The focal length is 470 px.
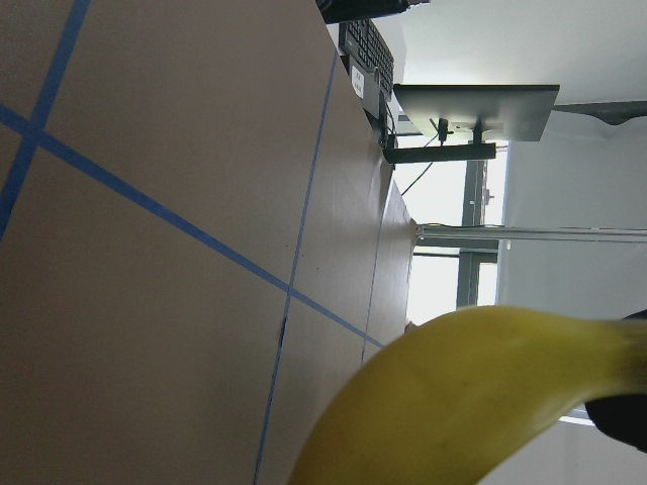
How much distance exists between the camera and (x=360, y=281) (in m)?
0.919

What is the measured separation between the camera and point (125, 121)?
1.149ft

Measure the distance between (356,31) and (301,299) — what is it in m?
0.729

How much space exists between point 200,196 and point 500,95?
73.6cm

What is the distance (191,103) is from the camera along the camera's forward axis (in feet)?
1.380

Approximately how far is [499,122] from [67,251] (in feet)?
3.393

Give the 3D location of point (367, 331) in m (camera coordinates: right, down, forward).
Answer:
(0.092, 0.182, 0.978)

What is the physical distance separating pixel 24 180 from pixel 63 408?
0.151m

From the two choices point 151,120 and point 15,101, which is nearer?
point 15,101

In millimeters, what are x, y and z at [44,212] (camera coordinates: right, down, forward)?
(-174, -20, 292)

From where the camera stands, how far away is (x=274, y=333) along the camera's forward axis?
23.27 inches

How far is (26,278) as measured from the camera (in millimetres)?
283

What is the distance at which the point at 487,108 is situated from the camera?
3.357 feet

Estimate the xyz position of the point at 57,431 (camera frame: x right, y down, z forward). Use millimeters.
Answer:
(-175, 123, 307)

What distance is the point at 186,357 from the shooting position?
0.429 meters

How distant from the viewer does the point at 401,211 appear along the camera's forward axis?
123.2 cm

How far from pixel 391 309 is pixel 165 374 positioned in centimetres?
82.4

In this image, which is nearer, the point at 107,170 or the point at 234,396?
the point at 107,170

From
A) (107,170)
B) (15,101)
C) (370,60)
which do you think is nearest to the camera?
(15,101)

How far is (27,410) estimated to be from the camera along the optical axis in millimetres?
287

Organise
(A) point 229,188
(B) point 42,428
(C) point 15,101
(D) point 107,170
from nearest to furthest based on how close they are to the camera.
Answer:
1. (C) point 15,101
2. (B) point 42,428
3. (D) point 107,170
4. (A) point 229,188

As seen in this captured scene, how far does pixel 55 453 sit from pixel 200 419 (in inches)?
6.35

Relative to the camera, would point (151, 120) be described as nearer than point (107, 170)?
No
